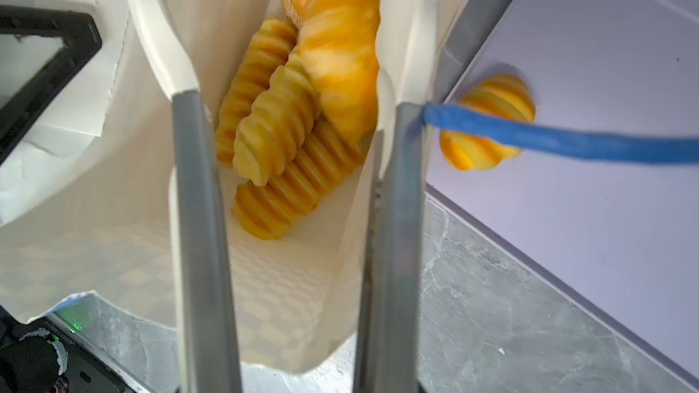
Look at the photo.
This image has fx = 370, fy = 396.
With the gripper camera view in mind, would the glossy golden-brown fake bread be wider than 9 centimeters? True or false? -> false
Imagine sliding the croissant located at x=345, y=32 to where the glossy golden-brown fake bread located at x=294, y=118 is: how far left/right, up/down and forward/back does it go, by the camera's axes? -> 3.5 centimeters to the left / 5.0 centimeters down / 3.7 centimeters forward
